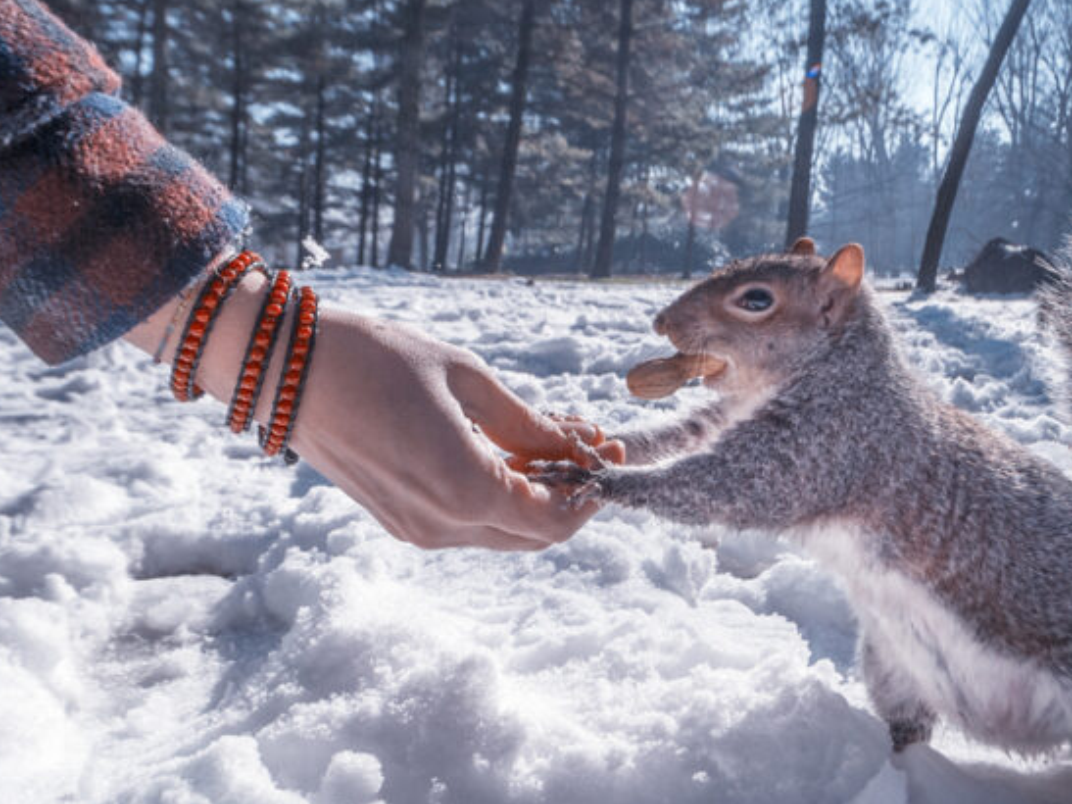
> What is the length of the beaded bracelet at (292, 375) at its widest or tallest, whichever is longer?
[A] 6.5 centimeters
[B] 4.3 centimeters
[A]
